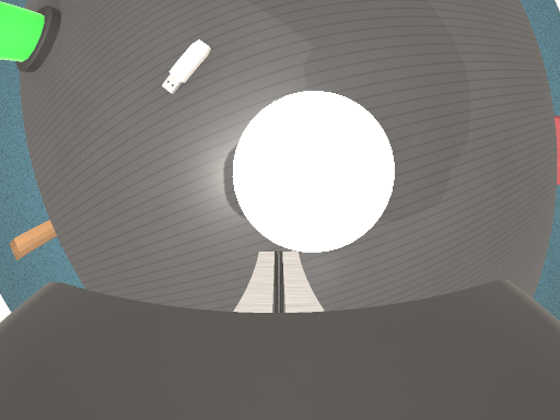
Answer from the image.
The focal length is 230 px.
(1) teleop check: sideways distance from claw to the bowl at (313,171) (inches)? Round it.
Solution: From here, 1 inch to the right.
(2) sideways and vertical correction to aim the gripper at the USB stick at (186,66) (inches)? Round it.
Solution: Adjust 3 inches to the left and 5 inches up.
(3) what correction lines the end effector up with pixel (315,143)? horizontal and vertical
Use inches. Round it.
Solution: 1 inch to the right and 2 inches up should do it.
